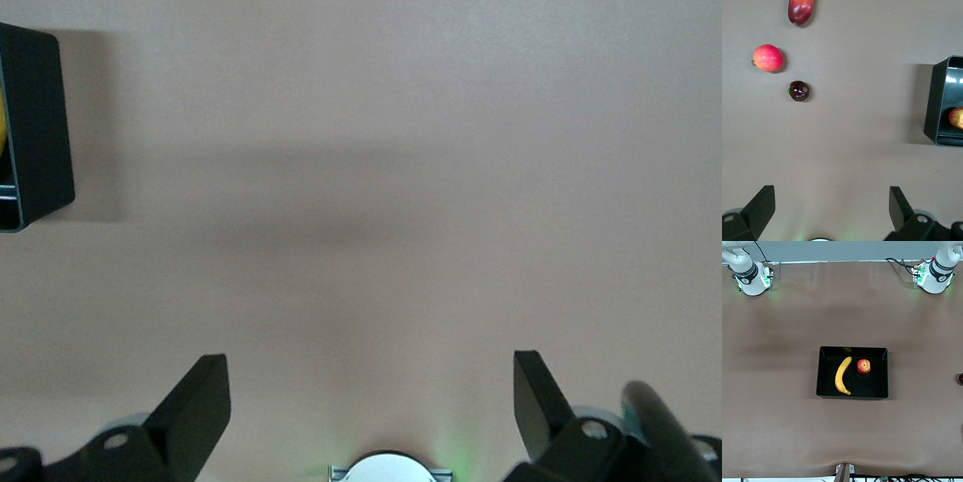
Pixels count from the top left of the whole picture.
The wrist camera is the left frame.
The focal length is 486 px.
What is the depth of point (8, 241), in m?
0.67
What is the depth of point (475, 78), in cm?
59.9
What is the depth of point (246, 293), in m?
0.67
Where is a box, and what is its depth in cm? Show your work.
Position in the image: (36, 125)
Edge pixels: (37, 32), (37, 219)
Size in the image = 219 - 32 = 187 px
Physical size ≈ 22.2 cm
Distance = focal length * physical size / size in the image = 486 * 22.2 / 187 = 57.7 cm
